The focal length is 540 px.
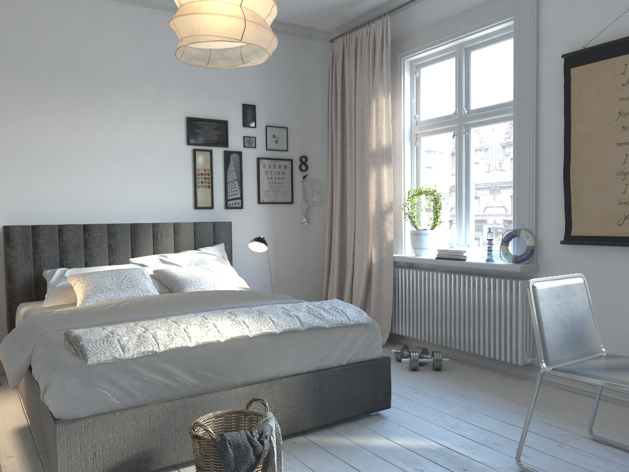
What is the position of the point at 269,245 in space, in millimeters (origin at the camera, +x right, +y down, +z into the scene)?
(-408, -4, 4991)

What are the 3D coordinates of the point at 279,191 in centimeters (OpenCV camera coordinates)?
(-32, -50, 502)

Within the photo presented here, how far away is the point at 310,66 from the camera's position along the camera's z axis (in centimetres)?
516

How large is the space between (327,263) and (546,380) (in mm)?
2146

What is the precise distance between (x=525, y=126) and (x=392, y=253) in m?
1.40

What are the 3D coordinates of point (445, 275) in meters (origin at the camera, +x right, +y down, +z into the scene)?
(0.96, 0.22, 3.99)

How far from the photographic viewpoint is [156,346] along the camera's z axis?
225cm

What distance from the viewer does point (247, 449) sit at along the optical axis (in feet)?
6.24

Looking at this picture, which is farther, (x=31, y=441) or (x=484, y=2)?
(x=484, y=2)

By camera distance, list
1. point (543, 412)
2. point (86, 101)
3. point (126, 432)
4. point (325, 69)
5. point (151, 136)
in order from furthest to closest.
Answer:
point (325, 69)
point (151, 136)
point (86, 101)
point (543, 412)
point (126, 432)

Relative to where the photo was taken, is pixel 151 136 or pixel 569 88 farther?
pixel 151 136

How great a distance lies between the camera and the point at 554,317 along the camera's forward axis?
2.33m

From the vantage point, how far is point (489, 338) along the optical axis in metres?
3.71

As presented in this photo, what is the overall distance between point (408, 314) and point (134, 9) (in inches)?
127

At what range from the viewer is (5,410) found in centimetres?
311

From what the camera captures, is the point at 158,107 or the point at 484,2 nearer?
the point at 484,2

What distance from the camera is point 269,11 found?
168 centimetres

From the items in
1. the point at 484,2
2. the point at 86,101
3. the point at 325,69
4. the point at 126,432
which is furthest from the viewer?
the point at 325,69

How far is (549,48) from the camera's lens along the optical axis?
11.1ft

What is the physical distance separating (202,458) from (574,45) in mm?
3040

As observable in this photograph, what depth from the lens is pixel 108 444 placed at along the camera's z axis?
7.01 ft

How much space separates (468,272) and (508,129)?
1.04 meters

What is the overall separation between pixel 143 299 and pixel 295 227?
7.23 feet
